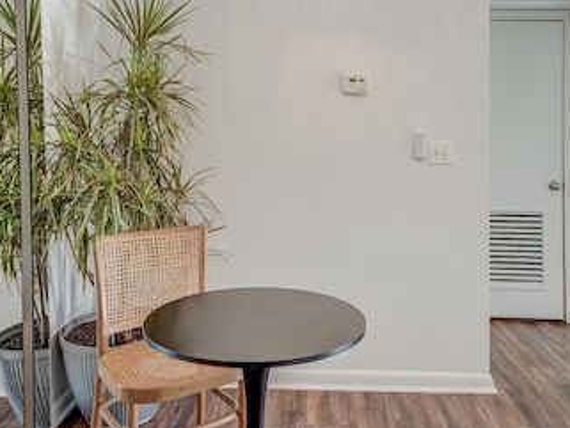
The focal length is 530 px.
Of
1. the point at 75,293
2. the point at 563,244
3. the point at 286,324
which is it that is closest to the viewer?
the point at 286,324

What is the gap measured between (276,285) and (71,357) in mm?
965

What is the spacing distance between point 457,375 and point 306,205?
3.63 feet

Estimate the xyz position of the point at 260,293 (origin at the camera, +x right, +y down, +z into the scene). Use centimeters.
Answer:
(-8, 25, 180)

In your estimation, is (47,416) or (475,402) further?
(475,402)

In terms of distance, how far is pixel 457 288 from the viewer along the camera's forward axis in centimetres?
269

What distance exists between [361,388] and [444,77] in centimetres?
158

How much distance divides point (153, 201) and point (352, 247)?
1.02m

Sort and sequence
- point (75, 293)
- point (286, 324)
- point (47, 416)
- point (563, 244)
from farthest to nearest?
point (563, 244) → point (75, 293) → point (47, 416) → point (286, 324)

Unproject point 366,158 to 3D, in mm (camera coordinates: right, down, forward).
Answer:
(406, -280, 2626)

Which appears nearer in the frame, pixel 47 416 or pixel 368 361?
pixel 47 416

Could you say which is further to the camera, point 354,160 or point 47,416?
point 354,160

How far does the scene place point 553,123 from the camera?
356cm

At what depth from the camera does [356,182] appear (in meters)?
2.64

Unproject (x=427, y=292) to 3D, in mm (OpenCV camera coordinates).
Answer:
(704, 374, 2697)

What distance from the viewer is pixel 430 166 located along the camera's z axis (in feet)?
8.59

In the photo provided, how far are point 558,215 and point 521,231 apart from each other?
0.27 metres

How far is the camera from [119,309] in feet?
6.52

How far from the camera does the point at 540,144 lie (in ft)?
11.8

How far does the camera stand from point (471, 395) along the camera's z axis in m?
2.68

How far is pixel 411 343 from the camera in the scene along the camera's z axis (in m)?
2.73

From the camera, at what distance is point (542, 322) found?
3.72 metres

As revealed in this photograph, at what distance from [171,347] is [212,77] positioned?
1608 mm
